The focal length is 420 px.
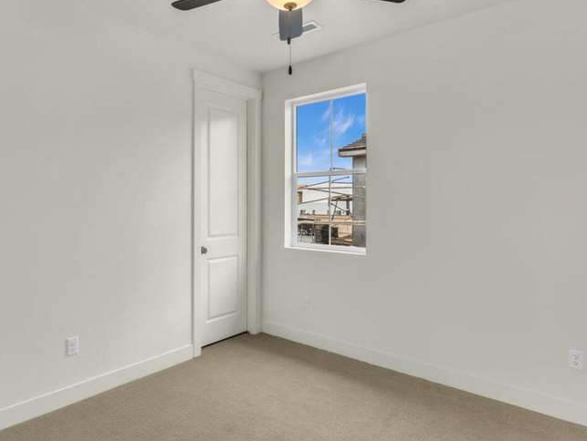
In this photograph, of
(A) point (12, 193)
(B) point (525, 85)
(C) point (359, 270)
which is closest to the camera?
(A) point (12, 193)

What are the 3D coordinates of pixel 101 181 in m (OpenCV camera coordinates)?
(-1.33, -0.27, 2.82)

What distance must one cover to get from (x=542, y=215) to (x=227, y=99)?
2.63 m

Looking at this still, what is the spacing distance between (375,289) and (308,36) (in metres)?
2.04

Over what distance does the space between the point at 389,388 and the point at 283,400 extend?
0.77 meters

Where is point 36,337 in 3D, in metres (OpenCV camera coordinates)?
(-1.58, 0.72, 2.49)

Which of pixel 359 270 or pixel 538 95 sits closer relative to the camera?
pixel 538 95

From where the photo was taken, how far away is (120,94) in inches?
115

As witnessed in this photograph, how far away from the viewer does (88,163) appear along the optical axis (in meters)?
2.74

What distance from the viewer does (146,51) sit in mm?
3083

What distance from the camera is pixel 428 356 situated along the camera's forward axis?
10.7 feet

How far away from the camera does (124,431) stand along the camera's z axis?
2.39 meters

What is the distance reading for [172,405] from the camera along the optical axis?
2.71 meters

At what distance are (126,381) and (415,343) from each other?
2142 millimetres

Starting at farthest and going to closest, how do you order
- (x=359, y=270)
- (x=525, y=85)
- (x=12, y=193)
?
(x=359, y=270) > (x=525, y=85) > (x=12, y=193)

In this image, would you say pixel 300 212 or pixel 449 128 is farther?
pixel 300 212

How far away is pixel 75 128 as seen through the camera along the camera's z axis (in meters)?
2.65

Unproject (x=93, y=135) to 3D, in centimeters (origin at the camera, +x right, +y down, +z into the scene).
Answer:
(-137, -58, 276)

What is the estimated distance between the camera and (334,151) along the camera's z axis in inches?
151

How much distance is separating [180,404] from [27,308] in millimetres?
1126

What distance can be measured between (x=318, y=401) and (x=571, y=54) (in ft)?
8.65

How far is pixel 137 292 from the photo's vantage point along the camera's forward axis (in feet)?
10.1

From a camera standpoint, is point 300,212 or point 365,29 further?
point 300,212
